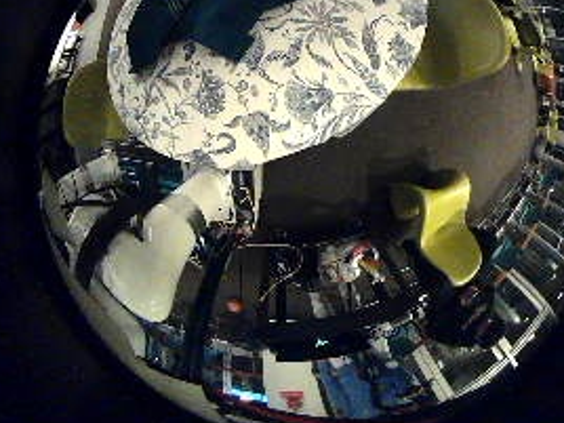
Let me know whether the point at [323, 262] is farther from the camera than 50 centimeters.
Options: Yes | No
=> Yes
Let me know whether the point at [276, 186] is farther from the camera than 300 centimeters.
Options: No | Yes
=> No
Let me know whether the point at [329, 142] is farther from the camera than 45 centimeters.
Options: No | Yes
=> Yes
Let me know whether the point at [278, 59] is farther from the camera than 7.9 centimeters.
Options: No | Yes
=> Yes
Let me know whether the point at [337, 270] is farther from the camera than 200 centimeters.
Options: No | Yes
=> No
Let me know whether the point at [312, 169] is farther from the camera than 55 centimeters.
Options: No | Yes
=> Yes
